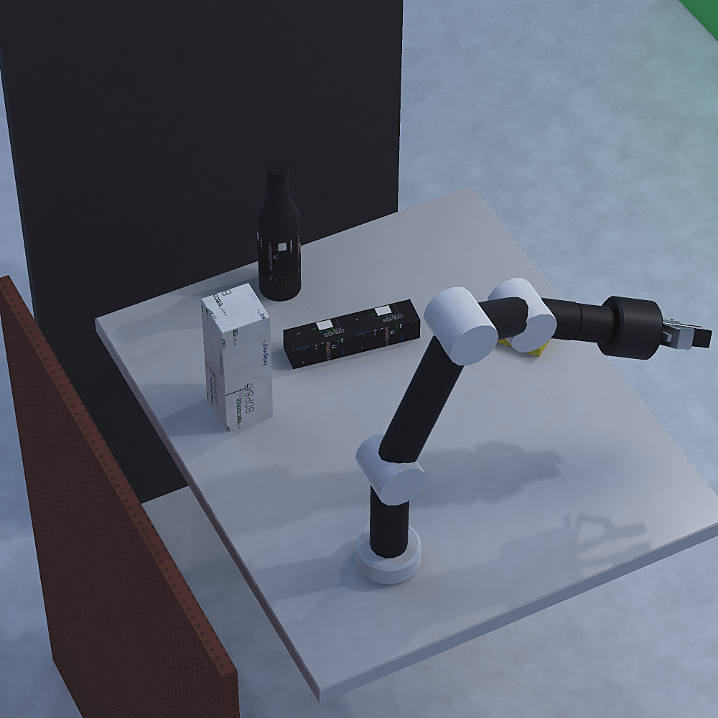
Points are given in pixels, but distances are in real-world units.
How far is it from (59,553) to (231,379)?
0.513 metres

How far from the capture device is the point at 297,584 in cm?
300.6

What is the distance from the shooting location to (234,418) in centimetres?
316.4

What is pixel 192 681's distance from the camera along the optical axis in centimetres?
291.0

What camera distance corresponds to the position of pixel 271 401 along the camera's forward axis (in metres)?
3.174

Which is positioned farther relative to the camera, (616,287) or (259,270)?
(616,287)

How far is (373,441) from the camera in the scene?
288.8 centimetres

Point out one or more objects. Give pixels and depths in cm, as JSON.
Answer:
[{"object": "box", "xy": [238, 357], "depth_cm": 308.1}]

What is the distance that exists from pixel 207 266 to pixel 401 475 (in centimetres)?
96.7

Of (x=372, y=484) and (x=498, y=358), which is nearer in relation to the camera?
(x=372, y=484)

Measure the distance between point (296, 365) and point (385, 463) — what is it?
0.421 metres

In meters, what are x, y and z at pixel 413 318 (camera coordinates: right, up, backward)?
(0.075, 0.056, -3.272)

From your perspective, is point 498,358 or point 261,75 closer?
point 498,358

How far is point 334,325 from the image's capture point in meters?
3.262

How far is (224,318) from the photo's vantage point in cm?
305.1

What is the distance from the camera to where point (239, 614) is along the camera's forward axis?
390.7 cm

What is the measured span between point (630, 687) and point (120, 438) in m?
0.932

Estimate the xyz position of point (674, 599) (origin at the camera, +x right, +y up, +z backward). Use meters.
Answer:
(0.527, -0.402, -3.933)
